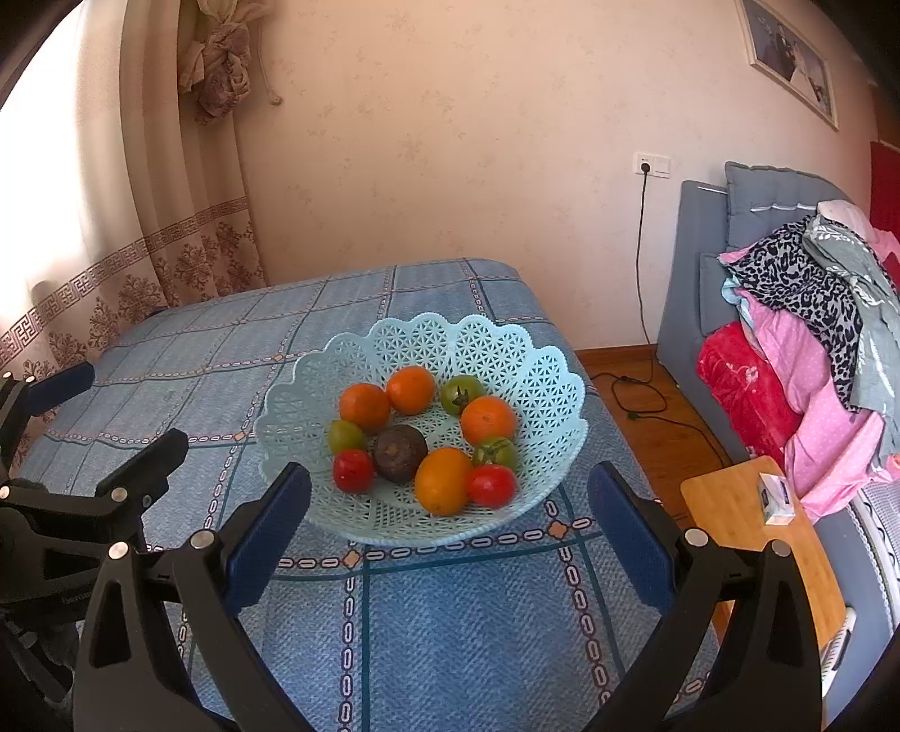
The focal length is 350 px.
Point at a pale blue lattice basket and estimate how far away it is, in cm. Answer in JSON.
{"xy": [535, 382], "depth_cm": 25.1}
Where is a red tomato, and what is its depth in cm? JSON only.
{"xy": [489, 483], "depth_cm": 17.4}
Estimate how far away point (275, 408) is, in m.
0.22
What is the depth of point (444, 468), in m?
0.19
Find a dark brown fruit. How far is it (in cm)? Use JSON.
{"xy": [398, 451], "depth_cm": 21.0}
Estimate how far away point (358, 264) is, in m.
1.21
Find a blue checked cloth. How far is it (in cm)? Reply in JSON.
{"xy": [526, 621], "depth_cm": 14.0}
